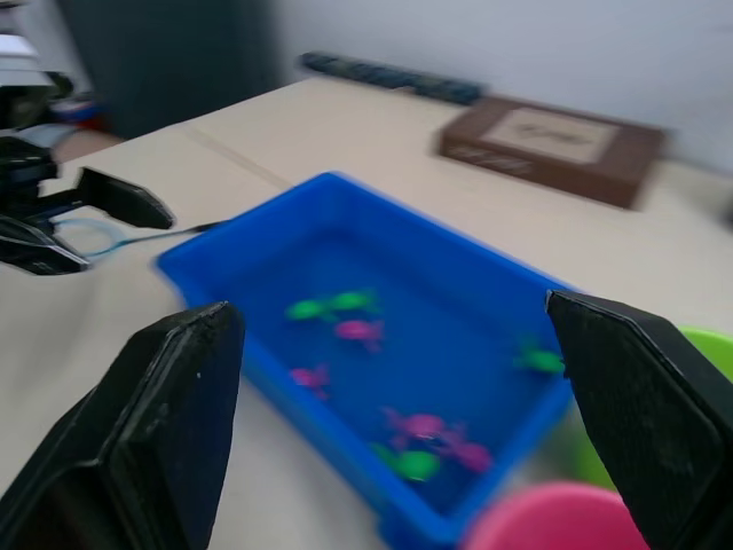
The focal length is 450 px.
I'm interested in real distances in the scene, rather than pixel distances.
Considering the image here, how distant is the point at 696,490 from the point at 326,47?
97.2 centimetres

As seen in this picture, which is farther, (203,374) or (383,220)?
(383,220)

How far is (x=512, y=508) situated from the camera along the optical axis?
17.9cm

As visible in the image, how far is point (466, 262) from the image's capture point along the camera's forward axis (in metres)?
0.356

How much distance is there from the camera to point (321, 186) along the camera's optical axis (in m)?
0.432

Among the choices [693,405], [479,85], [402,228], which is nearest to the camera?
[693,405]

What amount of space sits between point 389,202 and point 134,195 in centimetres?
20.1

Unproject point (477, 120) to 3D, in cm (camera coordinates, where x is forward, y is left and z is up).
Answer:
(65.4, -16.1, 22.0)

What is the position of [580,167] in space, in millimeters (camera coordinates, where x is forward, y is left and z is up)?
(541, -259, 126)

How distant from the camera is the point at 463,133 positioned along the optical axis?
2.044 feet

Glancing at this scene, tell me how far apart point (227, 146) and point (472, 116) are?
1.240 ft

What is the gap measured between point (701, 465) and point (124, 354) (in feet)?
0.268

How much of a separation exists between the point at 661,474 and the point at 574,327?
0.100ft

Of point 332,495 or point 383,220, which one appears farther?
point 383,220

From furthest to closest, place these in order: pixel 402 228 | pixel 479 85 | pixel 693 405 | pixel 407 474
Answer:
pixel 479 85 → pixel 402 228 → pixel 407 474 → pixel 693 405

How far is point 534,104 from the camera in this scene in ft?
2.276

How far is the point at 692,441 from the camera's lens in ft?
0.193

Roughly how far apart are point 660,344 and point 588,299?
0.82 inches

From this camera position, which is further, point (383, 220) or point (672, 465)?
point (383, 220)

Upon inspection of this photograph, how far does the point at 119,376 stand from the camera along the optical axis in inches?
2.48

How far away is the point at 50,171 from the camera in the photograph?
0.903 feet

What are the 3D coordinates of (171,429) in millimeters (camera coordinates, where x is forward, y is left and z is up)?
(61, 27, -22)

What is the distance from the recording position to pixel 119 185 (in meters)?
0.306
